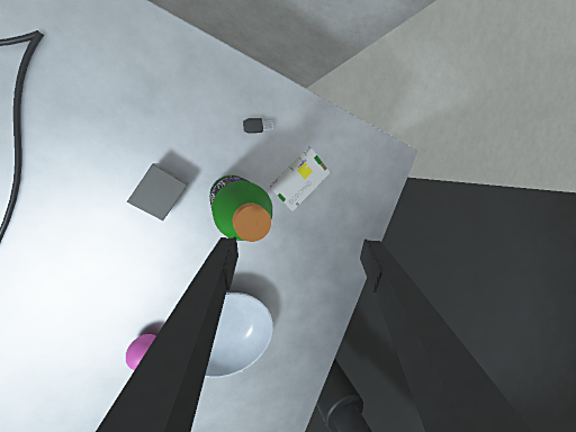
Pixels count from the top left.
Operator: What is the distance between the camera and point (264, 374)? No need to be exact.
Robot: From where the picture was taken, point (264, 374) is about 416 mm away.
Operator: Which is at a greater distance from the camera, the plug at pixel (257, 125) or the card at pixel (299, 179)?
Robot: Depth comparison of the plug at pixel (257, 125) and the card at pixel (299, 179): the farther is the card.
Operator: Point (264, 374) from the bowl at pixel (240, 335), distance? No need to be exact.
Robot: Measured in 3D, the distance from point (264, 374) to the bowl at pixel (240, 335) is 102 mm.
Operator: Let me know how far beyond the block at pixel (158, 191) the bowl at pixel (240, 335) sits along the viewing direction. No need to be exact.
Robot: The bowl at pixel (240, 335) is farther from the camera than the block at pixel (158, 191) by 109 mm.
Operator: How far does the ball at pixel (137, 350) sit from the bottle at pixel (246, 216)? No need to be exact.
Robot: The segment joining the bottle at pixel (246, 216) and the ball at pixel (137, 350) has a length of 255 mm.
